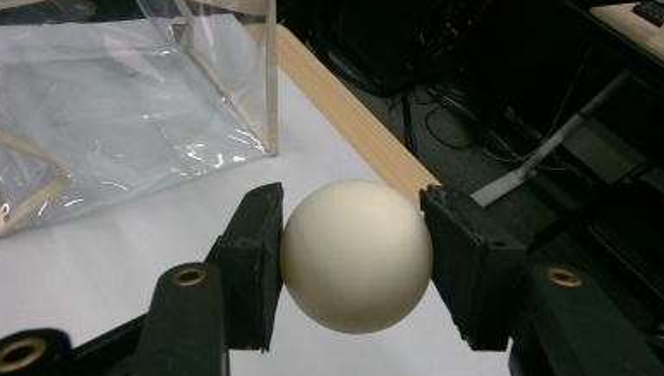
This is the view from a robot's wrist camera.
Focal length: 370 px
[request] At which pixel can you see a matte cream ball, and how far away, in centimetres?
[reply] (356, 253), 8.1 centimeters
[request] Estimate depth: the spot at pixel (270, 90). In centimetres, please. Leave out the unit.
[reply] 34.9
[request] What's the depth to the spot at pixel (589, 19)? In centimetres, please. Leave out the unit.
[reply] 83.0
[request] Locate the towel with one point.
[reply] No towel in this image
